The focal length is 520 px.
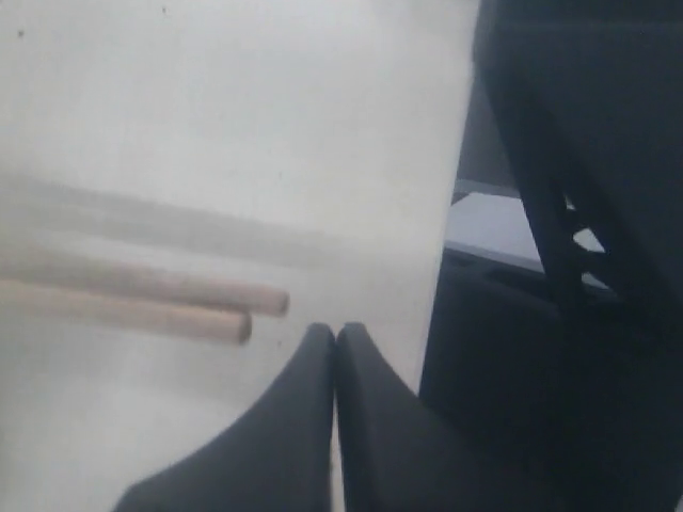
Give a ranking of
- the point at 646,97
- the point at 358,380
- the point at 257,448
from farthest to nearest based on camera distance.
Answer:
the point at 646,97, the point at 358,380, the point at 257,448

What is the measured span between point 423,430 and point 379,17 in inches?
5.39

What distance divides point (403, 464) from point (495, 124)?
0.130 metres

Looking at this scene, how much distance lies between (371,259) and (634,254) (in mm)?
96

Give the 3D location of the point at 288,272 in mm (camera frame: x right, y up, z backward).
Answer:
(-16, -13, -168)

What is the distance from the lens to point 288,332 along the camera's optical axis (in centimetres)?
16.7

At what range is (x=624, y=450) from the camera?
26.3 centimetres

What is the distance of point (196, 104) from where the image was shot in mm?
168

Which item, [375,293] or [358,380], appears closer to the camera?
[358,380]

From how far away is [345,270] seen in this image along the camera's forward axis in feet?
0.551

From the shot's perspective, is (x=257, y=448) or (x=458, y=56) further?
(x=458, y=56)

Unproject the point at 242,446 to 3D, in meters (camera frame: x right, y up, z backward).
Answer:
(-0.012, -0.027, -0.066)

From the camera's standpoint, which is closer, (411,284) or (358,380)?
(358,380)

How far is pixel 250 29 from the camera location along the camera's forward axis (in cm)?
16.9

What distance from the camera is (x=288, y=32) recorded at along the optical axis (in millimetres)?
169

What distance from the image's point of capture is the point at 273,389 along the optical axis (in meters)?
0.085

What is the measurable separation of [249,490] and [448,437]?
1.14 inches

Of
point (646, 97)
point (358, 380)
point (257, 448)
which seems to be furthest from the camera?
point (646, 97)

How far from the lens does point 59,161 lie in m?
0.168

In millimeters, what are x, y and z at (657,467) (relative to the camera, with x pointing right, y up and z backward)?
(145, -107, -242)

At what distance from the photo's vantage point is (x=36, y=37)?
16.8 cm

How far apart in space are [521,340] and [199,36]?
1.039ft

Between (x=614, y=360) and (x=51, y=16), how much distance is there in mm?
300
